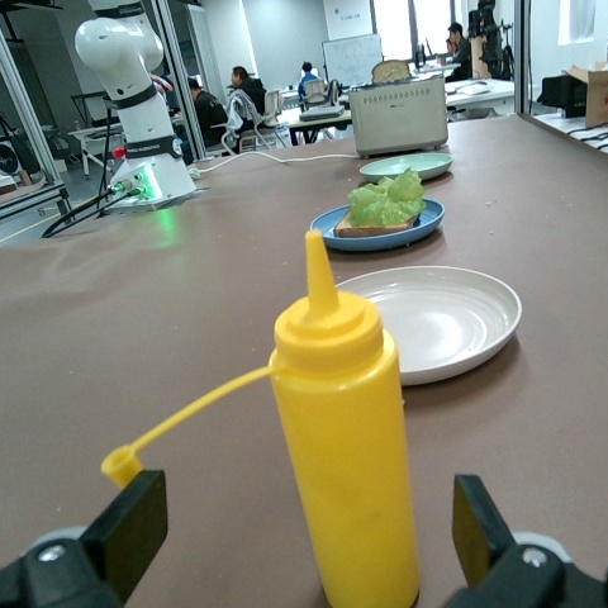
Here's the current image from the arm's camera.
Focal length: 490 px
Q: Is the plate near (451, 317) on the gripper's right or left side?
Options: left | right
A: right
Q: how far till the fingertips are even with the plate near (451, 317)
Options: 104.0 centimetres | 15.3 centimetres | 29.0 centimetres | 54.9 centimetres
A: 29.0 centimetres
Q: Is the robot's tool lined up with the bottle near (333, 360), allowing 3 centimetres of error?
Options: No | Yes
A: No
